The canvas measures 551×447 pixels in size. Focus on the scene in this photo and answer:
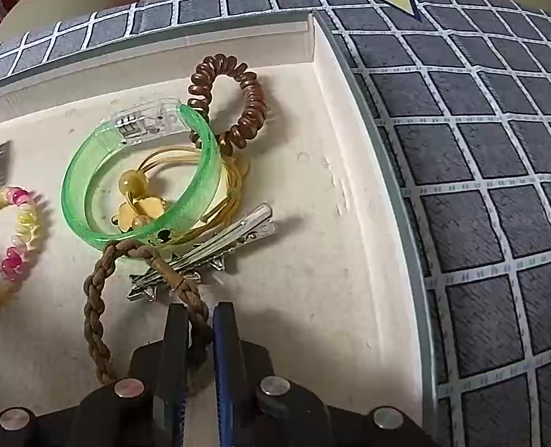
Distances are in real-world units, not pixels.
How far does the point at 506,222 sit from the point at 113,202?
0.186m

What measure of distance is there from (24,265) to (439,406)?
0.616ft

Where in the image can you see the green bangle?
[139, 184]

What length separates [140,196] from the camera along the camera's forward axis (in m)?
0.154

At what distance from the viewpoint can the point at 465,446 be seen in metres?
0.108

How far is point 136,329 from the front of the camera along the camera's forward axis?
0.429 feet

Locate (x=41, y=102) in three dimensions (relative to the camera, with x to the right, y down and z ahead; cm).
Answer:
(-14.8, -8.0, 19.6)

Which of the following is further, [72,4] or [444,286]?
[72,4]

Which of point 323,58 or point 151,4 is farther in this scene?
point 151,4

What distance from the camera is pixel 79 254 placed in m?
0.147

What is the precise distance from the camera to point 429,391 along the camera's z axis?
0.092 metres

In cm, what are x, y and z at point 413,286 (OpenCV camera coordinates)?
(4.3, 1.9, 10.8)

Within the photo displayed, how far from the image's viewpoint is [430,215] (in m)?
0.155

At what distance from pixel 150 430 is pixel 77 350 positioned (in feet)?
0.263

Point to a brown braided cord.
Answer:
(92, 304)

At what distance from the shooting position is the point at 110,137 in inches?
6.34

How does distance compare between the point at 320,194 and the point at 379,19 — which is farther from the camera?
the point at 379,19

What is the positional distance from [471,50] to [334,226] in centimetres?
18.2

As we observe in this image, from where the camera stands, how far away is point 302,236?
15.0 cm

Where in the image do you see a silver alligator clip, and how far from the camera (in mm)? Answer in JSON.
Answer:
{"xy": [224, 245], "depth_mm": 141}

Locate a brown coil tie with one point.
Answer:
(229, 99)
